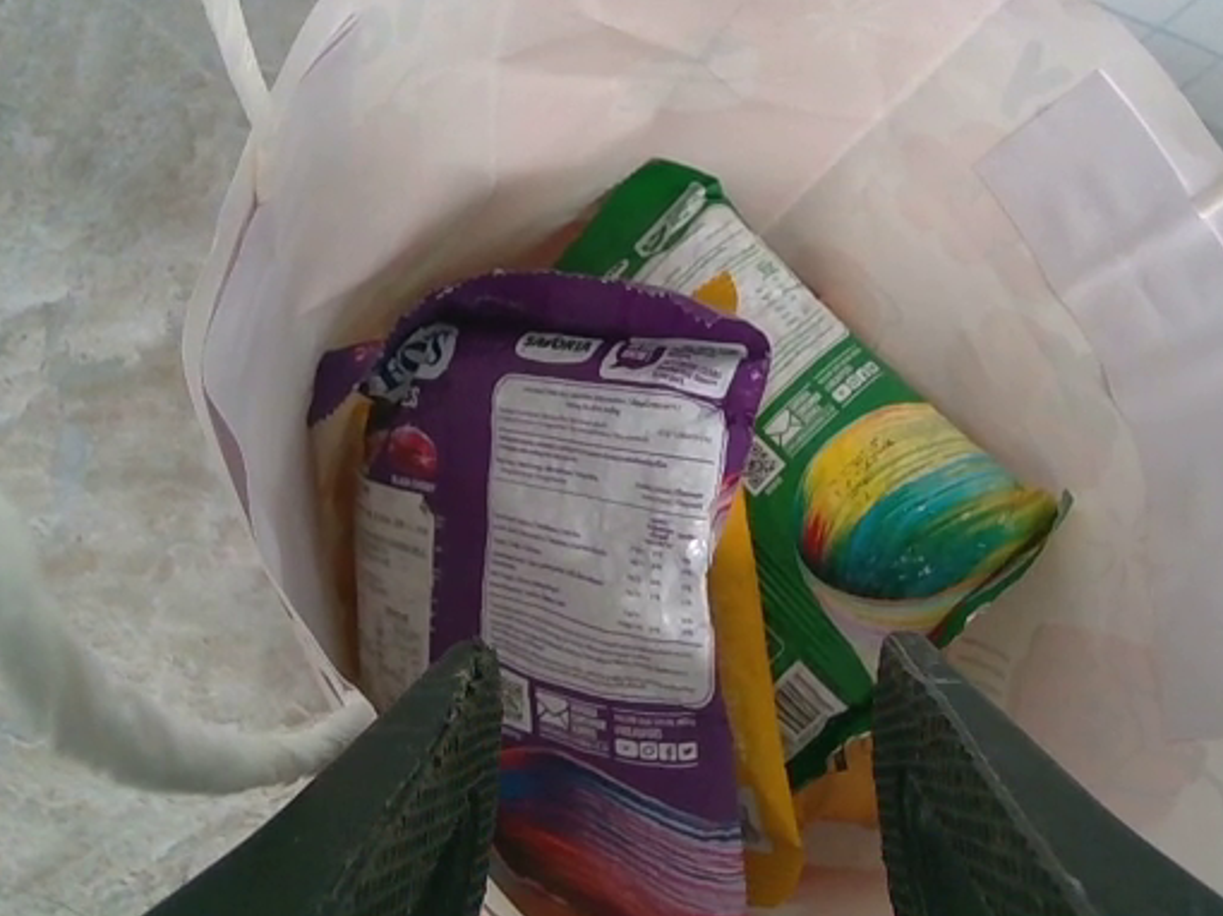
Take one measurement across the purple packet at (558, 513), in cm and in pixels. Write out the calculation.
Actual size: about 13.3 cm
Edges: (544, 884), (568, 276)
Size in pixels = sqrt((568 - 544)^2 + (884 - 276)^2) = 608 px
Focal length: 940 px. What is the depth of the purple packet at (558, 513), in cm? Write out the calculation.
Distance from the camera = focal length * actual size / size in pixels = 940 * 13.3 / 608 = 20.6 cm
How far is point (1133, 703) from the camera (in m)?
0.212
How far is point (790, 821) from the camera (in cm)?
21.8
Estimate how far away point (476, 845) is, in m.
0.084
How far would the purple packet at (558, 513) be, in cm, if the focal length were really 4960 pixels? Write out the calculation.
Distance from the camera = focal length * actual size / size in pixels = 4960 * 13.3 / 608 = 108.5 cm
